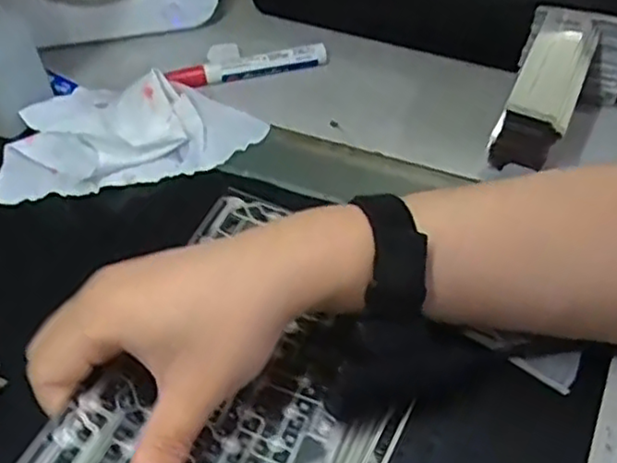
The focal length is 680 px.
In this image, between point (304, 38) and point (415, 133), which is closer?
point (415, 133)

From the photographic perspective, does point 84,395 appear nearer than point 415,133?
Yes

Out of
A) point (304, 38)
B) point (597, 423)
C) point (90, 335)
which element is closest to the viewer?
point (90, 335)

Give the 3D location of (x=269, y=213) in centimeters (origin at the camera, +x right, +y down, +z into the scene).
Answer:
(-2.4, -1.0, 42.2)

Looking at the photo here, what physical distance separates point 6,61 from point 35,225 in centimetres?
12.7

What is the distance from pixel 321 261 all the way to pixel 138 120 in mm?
252

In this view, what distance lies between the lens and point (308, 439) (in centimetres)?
31.9

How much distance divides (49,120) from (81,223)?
0.093 m

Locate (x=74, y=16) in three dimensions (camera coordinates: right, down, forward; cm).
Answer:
(-19.4, -17.8, 59.0)

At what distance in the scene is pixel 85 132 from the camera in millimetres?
503

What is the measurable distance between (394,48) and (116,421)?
1.358 feet

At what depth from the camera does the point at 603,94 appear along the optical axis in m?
0.522

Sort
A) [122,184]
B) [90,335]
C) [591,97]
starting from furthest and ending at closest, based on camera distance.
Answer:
[591,97], [122,184], [90,335]

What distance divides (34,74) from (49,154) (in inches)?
2.99

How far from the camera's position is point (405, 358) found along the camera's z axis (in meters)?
0.328

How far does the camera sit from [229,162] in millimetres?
488

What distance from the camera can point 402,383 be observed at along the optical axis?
33.2 cm

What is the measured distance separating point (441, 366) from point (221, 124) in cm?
26.5

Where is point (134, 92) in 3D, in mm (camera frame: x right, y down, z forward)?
(-124, -98, 502)

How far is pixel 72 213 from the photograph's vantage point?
1.538 ft

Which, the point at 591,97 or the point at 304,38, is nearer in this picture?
the point at 591,97

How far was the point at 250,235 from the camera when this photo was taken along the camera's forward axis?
1.038 ft

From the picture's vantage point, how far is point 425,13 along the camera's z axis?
54.0cm
